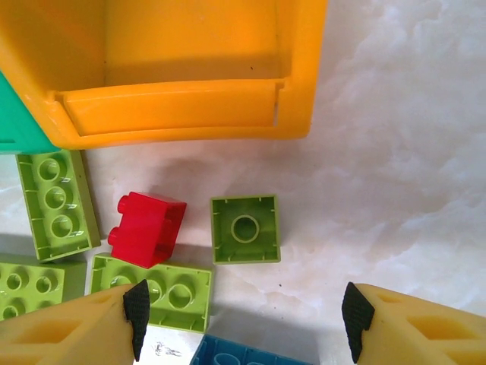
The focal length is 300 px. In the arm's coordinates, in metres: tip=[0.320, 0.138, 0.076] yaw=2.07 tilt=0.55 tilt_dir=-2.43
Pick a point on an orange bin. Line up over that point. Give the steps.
Orange bin: at (300, 68)
Spot straight below the gripper: (259, 261)
Error right in the image ≈ 0.019 m
Error up in the image ≈ 0.082 m
Image right, in the arm's axes = (cos(yaw), sin(yaw)) = (cos(2.07), sin(2.07)) = (-0.479, 0.878)
Image up, in the arm's axes = (-sin(yaw), cos(yaw)) = (-0.878, -0.479)
Move = error right × image right + error up × image up = 0.019 × (-0.479, 0.878) + 0.082 × (-0.878, -0.479) = (-0.081, -0.023) m
New position = tip + move = (0.320, 0.138) + (-0.081, -0.023) = (0.239, 0.115) m
Length of the move = √((-0.081)² + (-0.023)²) = 0.084 m
Lined up already (within 0.02 m)? 0.084 ≥ 0.02, so no
